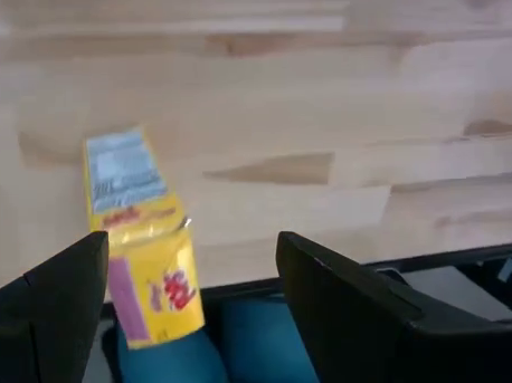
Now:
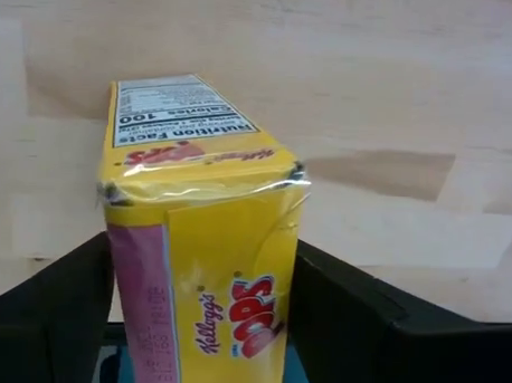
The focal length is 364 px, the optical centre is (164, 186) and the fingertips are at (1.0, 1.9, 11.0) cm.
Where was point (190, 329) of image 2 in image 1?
[147, 301]
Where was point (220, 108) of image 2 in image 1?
[149, 175]
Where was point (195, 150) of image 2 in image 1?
[135, 214]
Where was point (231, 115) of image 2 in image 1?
[155, 181]
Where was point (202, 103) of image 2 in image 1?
[140, 170]
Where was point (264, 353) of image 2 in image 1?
[188, 306]
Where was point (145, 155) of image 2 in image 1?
[111, 220]
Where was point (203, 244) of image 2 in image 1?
[143, 263]
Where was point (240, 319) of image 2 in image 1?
[171, 292]
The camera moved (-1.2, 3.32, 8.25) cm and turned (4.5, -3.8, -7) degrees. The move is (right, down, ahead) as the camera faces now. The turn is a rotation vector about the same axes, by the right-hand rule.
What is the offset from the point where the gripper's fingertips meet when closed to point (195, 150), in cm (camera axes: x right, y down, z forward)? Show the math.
In image 1: (135, 214)
Lens distortion: small
Corrected for the turn = (135, 214) rotated by (-4.5, 3.8, 7) degrees = (154, 240)
Disparity in y = 240 - 150 = 90 px
Pixels from centre = 240 - 186 = 54 px
Depth = (focal length · move down - pixels from centre · move ahead) / disparity = (364 · 3.32 - 54 · 8.25) / 90 = (1208.48 - 445.5) / 90 = 762.98 / 90 = 8.5 cm
Right of the camera = (x - centre x) · depth / focal length = (195 - 164) · 8.5 / 364 = 0.7 cm
Down from the camera = (y - centre y) · depth / focal length = (150 - 186) · 8.5 / 364 = -0.8 cm
From the fingertips = (right, down, depth) - fingertips = (0.7, -0.8, 8.5) - (1.0, 1.9, 11.0) = (-0.3, -2.7, -2.5) cm
If I closed now, would that point be between the fingertips? no
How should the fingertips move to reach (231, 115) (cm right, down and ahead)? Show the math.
In image 1: (155, 181)
Lens distortion: small
Corrected for the turn = (155, 181) rotated by (-4.5, 3.8, 7) degrees = (178, 210)
Disparity in y = 210 - 115 = 95 px
Pixels from centre = 210 - 186 = 24 px
Depth = (focal length · move down - pixels from centre · move ahead) / disparity = (364 · 3.32 - 24 · 8.25) / 95 = (1208.48 - 198) / 95 = 1010.48 / 95 = 10.6 cm
Right of the camera = (x - centre x) · depth / focal length = (231 - 164) · 10.6 / 364 = 2.0 cm
Down from the camera = (y - centre y) · depth / focal length = (115 - 186) · 10.6 / 364 = -2.1 cm
From the fingertips = (right, down, depth) - fingertips = (2.0, -2.1, 10.6) - (1.0, 1.9, 11.0) = (1.0, -4.0, -0.4) cm
If I closed now, would that point be between the fingertips? no
